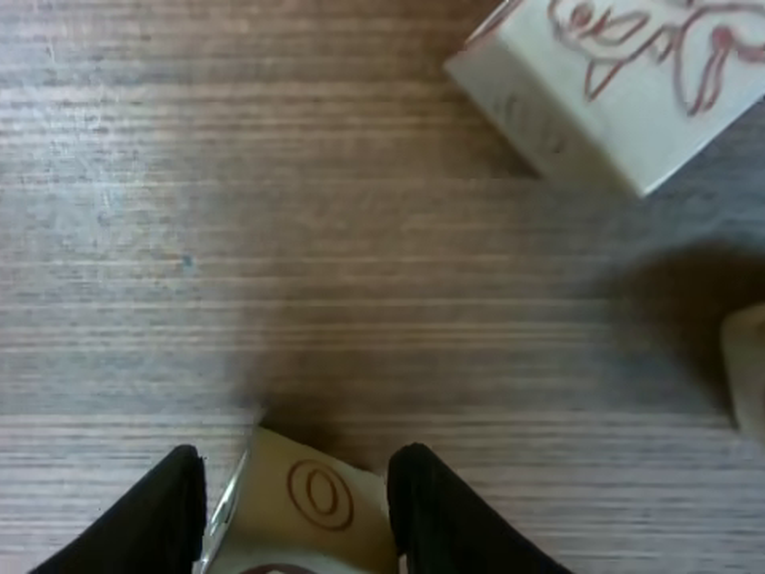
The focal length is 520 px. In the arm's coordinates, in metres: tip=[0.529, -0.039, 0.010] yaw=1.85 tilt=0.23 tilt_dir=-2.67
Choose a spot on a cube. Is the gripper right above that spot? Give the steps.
Cube: at (611, 82)
Spot straight below the gripper: (302, 471)
Gap right in the picture ≈ 0.040 m
Gap up in the picture ≈ 0.066 m
Picture right, in the arm's axes = (cos(yaw), sin(yaw)) = (cos(1.85), sin(1.85)) = (-0.276, 0.961)
Picture up, in the arm's axes = (-sin(yaw), cos(yaw)) = (-0.961, -0.276)
Move = gap right × picture right + gap up × picture up = 0.040 × (-0.276, 0.961) + 0.066 × (-0.961, -0.276) = (-0.074, 0.020) m
Target = tip + move = (0.529, -0.039) + (-0.074, 0.020) = (0.455, -0.019) m
Length of the move = √((-0.074)² + 0.020²) = 0.077 m
Lined up (within 0.02 m)? 0.077 ≥ 0.02, so no
